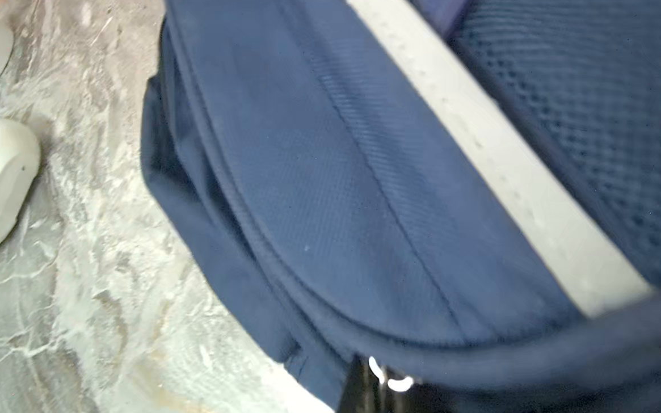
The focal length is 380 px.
<question>How far away does point (271, 151) sit from the point where this was shot?</question>
<answer>Depth: 10.0 cm.</answer>
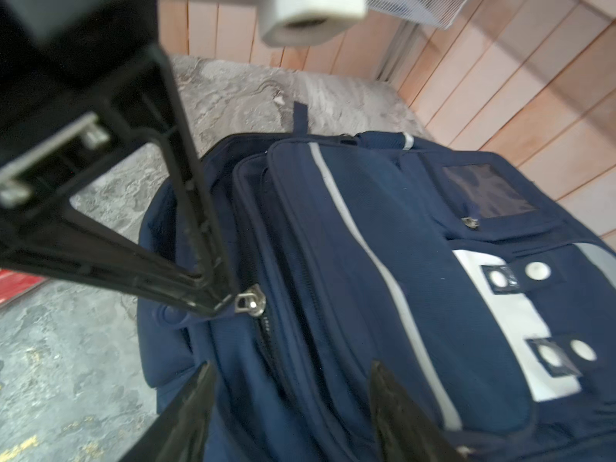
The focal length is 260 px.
<question>How far away does point (178, 410) sit from the point where this was shot?</question>
<answer>Depth: 6.7 cm.</answer>
